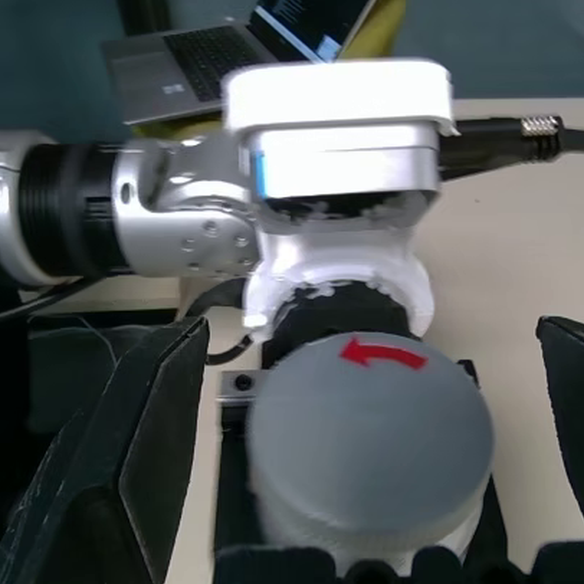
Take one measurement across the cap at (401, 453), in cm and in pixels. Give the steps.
Physical span ≈ 5.0 cm
Endpoints: (248, 453), (492, 453)
Apparent span = 492 − 248 = 244 px
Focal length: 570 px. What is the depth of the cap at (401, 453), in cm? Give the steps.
Depth = focal length × physical span / apparent span = 570 × 5.0 / 244 = 11.7 cm
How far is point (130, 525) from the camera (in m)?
0.079
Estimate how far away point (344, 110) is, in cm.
14.4
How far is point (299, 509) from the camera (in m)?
0.107
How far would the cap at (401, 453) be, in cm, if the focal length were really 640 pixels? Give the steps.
Depth = focal length × physical span / apparent span = 640 × 5.0 / 244 = 13.1 cm
